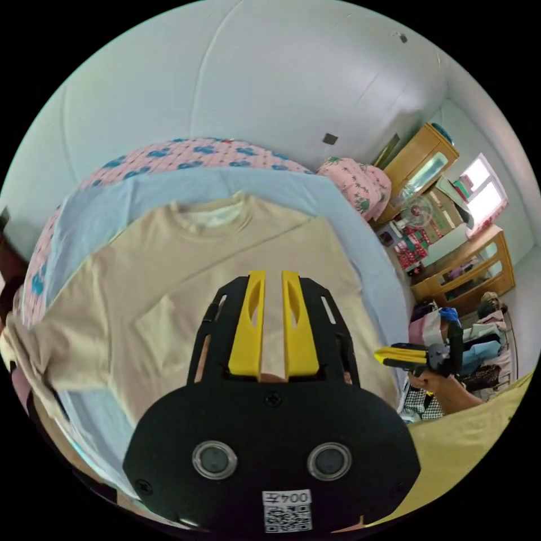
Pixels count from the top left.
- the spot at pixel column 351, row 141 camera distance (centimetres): 117.8
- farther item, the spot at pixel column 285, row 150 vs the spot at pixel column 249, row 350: spot at pixel column 285, row 150
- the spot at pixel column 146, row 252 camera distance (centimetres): 28.5
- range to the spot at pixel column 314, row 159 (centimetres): 125.0
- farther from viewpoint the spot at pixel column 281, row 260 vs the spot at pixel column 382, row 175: spot at pixel column 382, row 175
